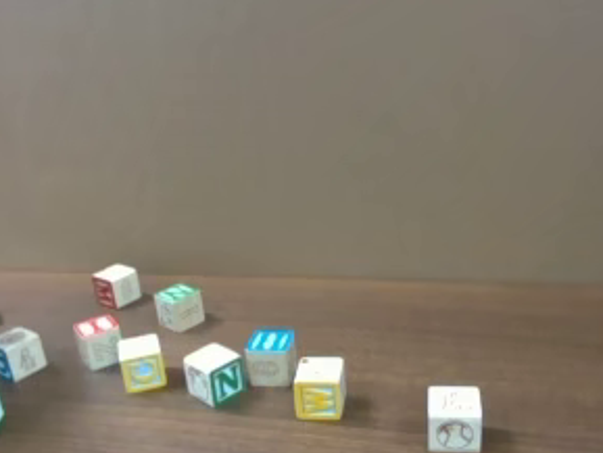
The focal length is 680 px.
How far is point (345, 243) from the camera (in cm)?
64.4
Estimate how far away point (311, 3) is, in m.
0.559
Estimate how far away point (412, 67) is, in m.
0.561
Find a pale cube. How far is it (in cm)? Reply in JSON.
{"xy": [453, 401], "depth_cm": 39.8}
